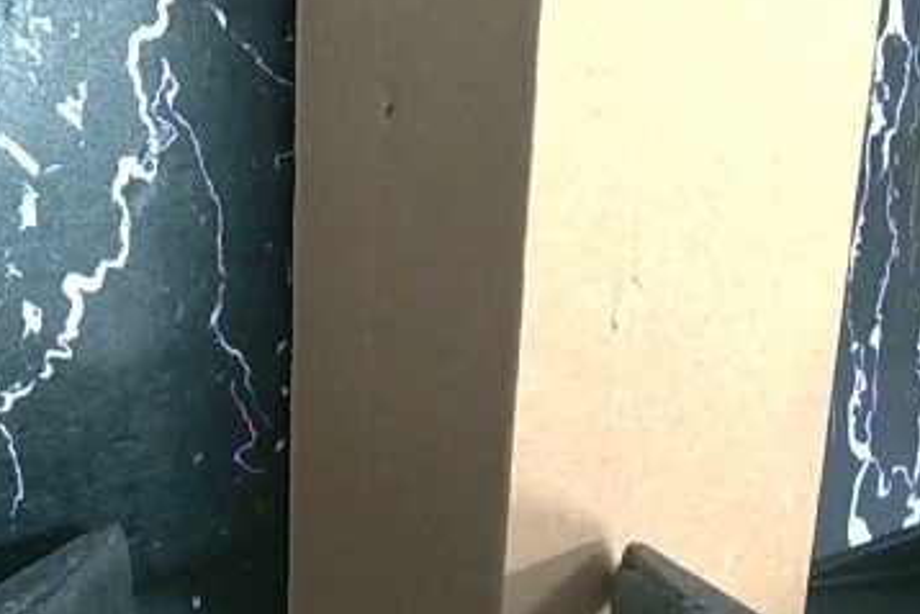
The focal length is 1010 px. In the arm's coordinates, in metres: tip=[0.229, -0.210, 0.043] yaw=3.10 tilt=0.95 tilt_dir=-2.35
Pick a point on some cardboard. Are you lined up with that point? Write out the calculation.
Cardboard: pixel (587, 32)
Going straight down, the gripper lands at: (249, 522)
Error right in the image ≈ 0.016 m
Error up in the image ≈ 0.073 m
Image right, in the arm's axes = (cos(yaw), sin(yaw)) = (cos(3.10), sin(3.10)) = (-0.999, 0.042)
Image up, in the arm's axes = (-sin(yaw), cos(yaw)) = (-0.042, -0.999)
Move = error right × image right + error up × image up = 0.016 × (-0.999, 0.042) + 0.073 × (-0.042, -0.999) = (-0.019, -0.072) m
New position = tip + move = (0.229, -0.210) + (-0.019, -0.072) = (0.210, -0.282) m
Distance to move = √((-0.019)² + (-0.072)²) = 0.074 m
Lined up (within 0.02 m)? 0.074 ≥ 0.02, so no
